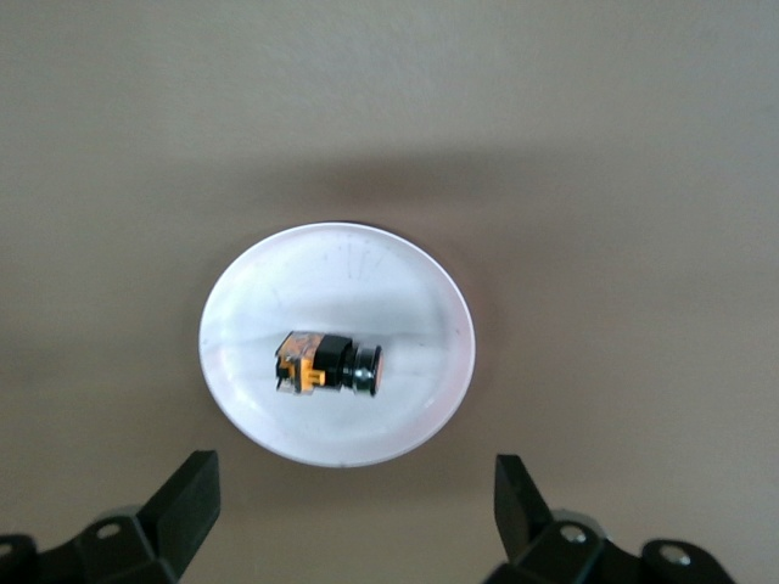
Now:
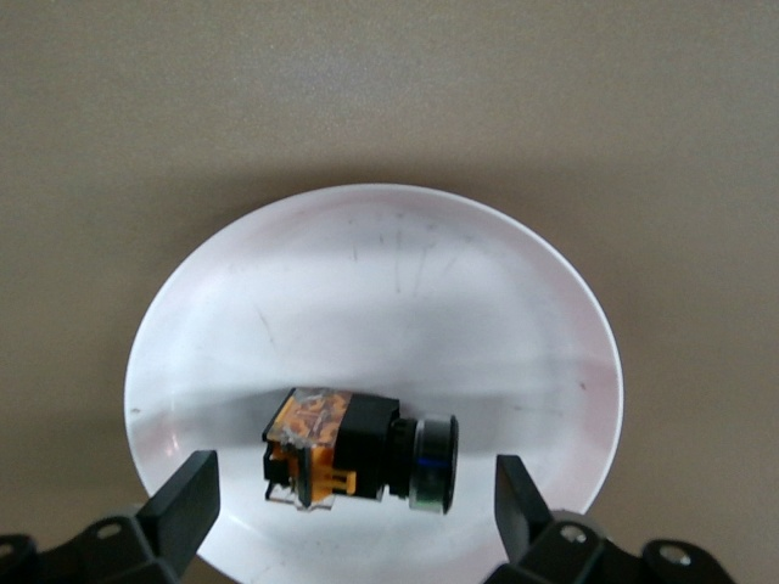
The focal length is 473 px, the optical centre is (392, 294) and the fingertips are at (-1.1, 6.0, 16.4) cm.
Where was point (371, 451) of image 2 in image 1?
[332, 363]
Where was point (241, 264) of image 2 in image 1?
[262, 262]
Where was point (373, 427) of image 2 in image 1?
[334, 350]
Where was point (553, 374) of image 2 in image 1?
[440, 324]
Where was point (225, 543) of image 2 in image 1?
[253, 420]
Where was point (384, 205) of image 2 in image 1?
[340, 230]
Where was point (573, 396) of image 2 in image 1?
[452, 337]
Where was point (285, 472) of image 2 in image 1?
[287, 373]
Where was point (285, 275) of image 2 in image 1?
[286, 268]
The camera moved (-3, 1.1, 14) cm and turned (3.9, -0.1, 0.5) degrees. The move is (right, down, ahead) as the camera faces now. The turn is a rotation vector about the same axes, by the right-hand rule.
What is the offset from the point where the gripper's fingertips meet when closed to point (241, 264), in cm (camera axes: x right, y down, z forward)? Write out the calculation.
Match in image 1: (262, 262)
Lens distortion: small
Without the rotation = (262, 262) rotated by (-3.9, 0.1, -0.5) degrees = (263, 295)
Disparity in y = 295 - 264 = 31 px
Pixels from centre = 295 - 294 = 1 px
Depth = (focal length × move down - pixels from centre × move ahead) / disparity = (473 × 1.1 - 1 × 14) / 31 = (520.3 - 14) / 31 = 506.3 / 31 = 16.3 cm
Right of the camera = (x - centre x) × depth / focal length = (241 - 392) × 16.3 / 473 = -5.2 cm
Down from the camera = (y - centre y) × depth / focal length = (264 - 294) × 16.3 / 473 = -1.0 cm
Offset = (right, down, depth) - fingertips = (-5.2, -1.0, 16.3) - (-1.1, 6.0, 16.4) = (-4.1, -7.0, -0.1) cm
Is that point where the fingertips would close? no
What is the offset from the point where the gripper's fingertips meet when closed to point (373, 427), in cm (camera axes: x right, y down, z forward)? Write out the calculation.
Match in image 1: (334, 350)
Lens distortion: small
Without the rotation = (334, 350) rotated by (-3.9, 0.1, -0.5) degrees = (335, 383)
Disparity in y = 383 - 427 = -44 px
Pixels from centre = 383 - 294 = 89 px
Depth = (focal length × move down - pixels from centre × move ahead) / disparity = (473 × 1.1 - 89 × 14) / (-44) = (520.3 - 1246) / (-44) = -725.7 / (-44) = 16.5 cm
Right of the camera = (x - centre x) × depth / focal length = (373 - 392) × 16.5 / 473 = -0.7 cm
Down from the camera = (y - centre y) × depth / focal length = (427 - 294) × 16.5 / 473 = 4.6 cm
Offset = (right, down, depth) - fingertips = (-0.7, 4.6, 16.5) - (-1.1, 6.0, 16.4) = (0.4, -1.4, 0.1) cm
Is that point where the fingertips would close? maybe
